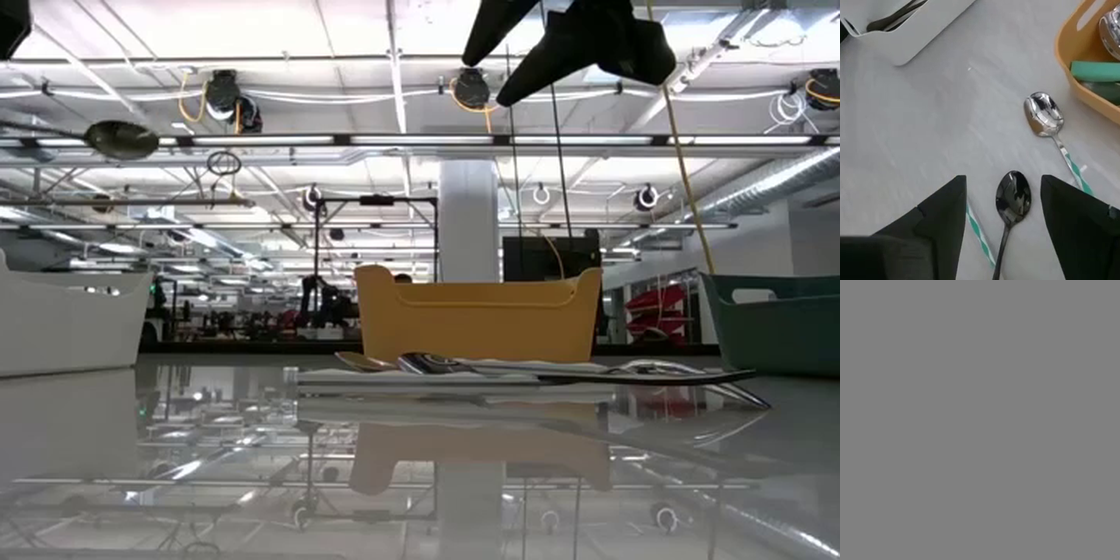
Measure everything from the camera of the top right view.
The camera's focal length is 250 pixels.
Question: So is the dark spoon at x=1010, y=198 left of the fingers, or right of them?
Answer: Right, as far as I can tell.

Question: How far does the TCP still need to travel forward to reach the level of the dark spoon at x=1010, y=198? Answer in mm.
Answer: Still 128 mm.

